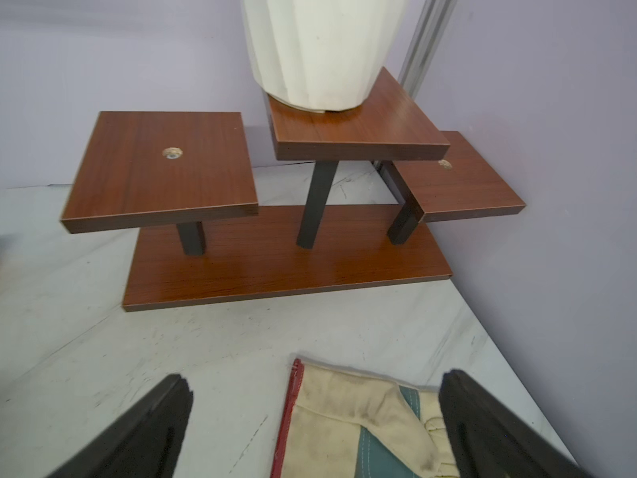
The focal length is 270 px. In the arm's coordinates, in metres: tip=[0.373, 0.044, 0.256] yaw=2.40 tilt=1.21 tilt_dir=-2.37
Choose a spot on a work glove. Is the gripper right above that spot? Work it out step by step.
Work glove: pixel (356, 421)
Going straight down, the gripper lands at: (280, 460)
Error right in the image: about 0.080 m
Error up in the image: about 0.033 m
Image right, in the arm's axes = (cos(yaw), sin(yaw)) = (cos(2.40), sin(2.40)) = (-0.737, 0.675)
Image up, in the arm's axes = (-sin(yaw), cos(yaw)) = (-0.675, -0.737)
Move = error right * image right + error up * image up = 0.080 * (-0.737, 0.675) + 0.033 * (-0.675, -0.737) = (-0.081, 0.030) m
Goal = tip + move = (0.373, 0.044) + (-0.081, 0.030) = (0.292, 0.074) m
Length of the move = sqrt((-0.081)^2 + 0.030^2) = 0.086 m
Lined up (within 0.02 m)? 0.086 >= 0.02, so no
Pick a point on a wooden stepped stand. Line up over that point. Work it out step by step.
Wooden stepped stand: pixel (286, 264)
Going straight down, the gripper lands at: (280, 460)
Error right in the image: about -0.011 m (measured parallel to the ground, though from here the point appears right of the landing spot)
Error up in the image: about 0.211 m
Image right, in the arm's axes = (cos(yaw), sin(yaw)) = (cos(2.40), sin(2.40)) = (-0.737, 0.675)
Image up, in the arm's axes = (-sin(yaw), cos(yaw)) = (-0.675, -0.737)
Move = error right * image right + error up * image up = -0.011 * (-0.737, 0.675) + 0.211 * (-0.675, -0.737) = (-0.134, -0.163) m
Goal = tip + move = (0.373, 0.044) + (-0.134, -0.163) = (0.239, -0.119) m
Length of the move = sqrt((-0.134)^2 + (-0.163)^2) = 0.211 m
Lined up to begin with (within 0.02 m)? 0.211 >= 0.02, so no
